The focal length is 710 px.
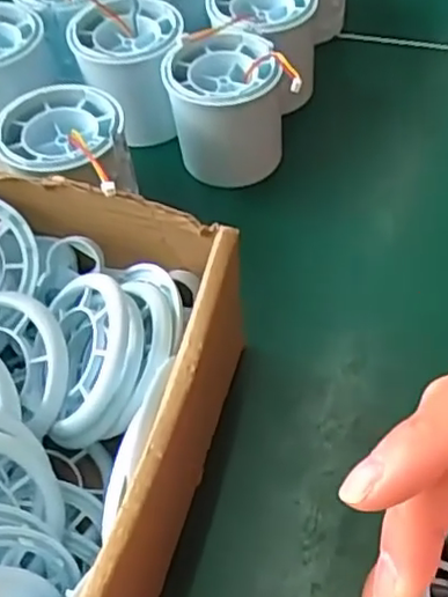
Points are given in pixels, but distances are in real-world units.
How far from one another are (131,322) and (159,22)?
19.2 cm

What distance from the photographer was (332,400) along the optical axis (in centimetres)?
28.1

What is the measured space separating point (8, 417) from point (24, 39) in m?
0.213

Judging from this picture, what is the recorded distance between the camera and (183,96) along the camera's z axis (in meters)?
0.326

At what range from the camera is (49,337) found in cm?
24.7

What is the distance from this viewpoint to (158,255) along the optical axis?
278 mm

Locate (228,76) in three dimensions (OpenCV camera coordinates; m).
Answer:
(0.003, -0.103, 0.342)

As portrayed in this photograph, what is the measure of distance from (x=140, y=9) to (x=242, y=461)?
0.777ft

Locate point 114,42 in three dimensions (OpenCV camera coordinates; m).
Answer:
(-0.053, -0.127, 0.373)

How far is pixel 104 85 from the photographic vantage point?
0.358 meters

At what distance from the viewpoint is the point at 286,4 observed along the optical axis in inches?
14.67

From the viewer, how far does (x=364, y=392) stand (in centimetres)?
28.3

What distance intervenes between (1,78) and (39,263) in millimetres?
137

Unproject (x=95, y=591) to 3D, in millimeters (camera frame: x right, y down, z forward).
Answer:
(-31, 72, 172)

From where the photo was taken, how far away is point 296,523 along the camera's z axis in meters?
0.251

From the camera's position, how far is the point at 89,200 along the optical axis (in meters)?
0.272
